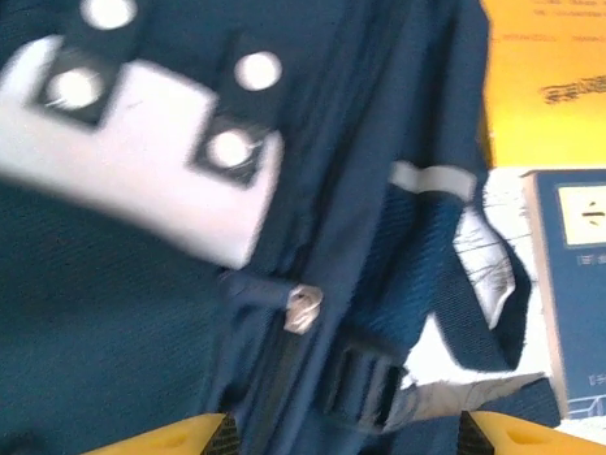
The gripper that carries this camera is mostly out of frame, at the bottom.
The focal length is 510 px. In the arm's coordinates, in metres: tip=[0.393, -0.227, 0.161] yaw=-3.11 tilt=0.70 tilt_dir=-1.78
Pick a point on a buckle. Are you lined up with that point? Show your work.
Buckle: pixel (362, 384)
Spot straight below the gripper: (294, 401)
Offset right in the picture ≈ 0.026 m
Offset up in the picture ≈ 0.006 m
Picture right, in the arm's axes = (cos(yaw), sin(yaw)) = (cos(-3.11), sin(-3.11)) = (-1.000, -0.032)
Picture up, in the arm's axes = (-sin(yaw), cos(yaw)) = (0.032, -1.000)
Move = offset right * picture right + offset up * picture up = 0.026 * (-1.000, -0.032) + 0.006 * (0.032, -1.000) = (-0.026, -0.007) m
Goal = tip + move = (0.393, -0.227) + (-0.026, -0.007) = (0.367, -0.234) m
Distance to move = sqrt((-0.026)^2 + (-0.007)^2) = 0.027 m
Lined up (within 0.02 m)? 0.027 >= 0.02, so no
